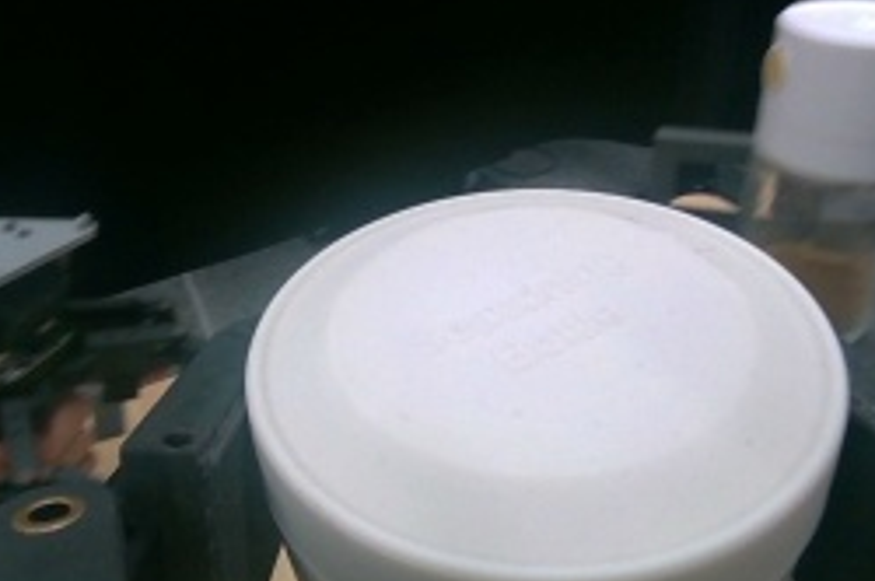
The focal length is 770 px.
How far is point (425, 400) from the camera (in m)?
0.077
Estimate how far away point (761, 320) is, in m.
0.084
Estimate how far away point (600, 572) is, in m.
0.063
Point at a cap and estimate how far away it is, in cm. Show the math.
Pixel: (547, 355)
Edges: (250, 421), (841, 421)
Span in the image = 841 - 250 = 591 px
Real span ≈ 5.8 cm
Distance from the camera = focal length × real span / span in the image = 770 × 5.8 / 591 = 7.6 cm
